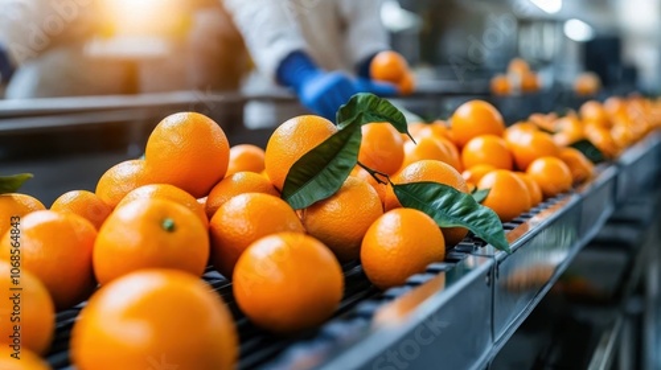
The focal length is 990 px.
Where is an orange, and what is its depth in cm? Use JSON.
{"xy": [150, 239], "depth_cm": 66.0}
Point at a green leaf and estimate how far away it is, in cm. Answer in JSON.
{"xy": [454, 210], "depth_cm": 78.0}
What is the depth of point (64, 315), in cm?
69.7
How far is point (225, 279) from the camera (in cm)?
75.1
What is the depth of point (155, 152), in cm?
78.2
